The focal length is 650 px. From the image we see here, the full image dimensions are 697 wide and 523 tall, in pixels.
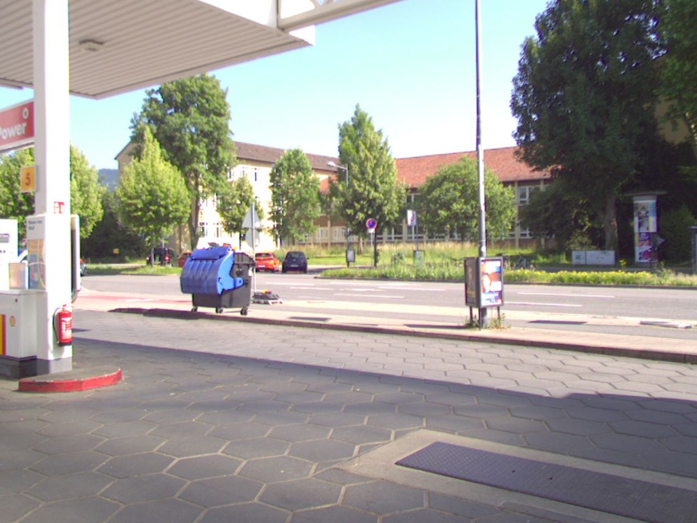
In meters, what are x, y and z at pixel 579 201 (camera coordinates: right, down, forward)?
(15.96, -4.04, 45.70)

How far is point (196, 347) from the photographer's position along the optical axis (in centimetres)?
1009

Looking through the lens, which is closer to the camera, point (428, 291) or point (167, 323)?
point (167, 323)

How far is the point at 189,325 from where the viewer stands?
42.7 feet

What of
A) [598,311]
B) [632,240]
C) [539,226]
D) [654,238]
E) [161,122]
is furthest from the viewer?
[161,122]

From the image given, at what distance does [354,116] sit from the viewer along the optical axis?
63.1 m

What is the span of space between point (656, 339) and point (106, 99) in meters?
12.3

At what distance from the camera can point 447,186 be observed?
58691mm

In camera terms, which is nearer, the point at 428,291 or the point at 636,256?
the point at 428,291

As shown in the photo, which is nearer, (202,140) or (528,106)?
(528,106)

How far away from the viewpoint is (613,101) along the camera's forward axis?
3629 centimetres

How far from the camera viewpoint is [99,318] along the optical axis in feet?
48.3

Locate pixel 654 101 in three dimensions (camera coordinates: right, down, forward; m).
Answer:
(18.55, -9.49, 39.98)

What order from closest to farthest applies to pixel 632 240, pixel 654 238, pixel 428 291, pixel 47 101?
pixel 47 101 → pixel 428 291 → pixel 654 238 → pixel 632 240

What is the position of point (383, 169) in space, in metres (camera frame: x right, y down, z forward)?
(2.12, -5.56, 40.42)

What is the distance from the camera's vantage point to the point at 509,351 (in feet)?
30.2

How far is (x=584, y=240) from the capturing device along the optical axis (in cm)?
4435

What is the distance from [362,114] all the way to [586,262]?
29.9 metres

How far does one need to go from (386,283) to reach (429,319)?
14.9 meters

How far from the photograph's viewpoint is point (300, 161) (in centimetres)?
7279

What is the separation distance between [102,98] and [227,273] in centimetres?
501

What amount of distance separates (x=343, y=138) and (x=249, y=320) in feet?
167

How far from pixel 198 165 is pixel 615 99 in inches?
1690
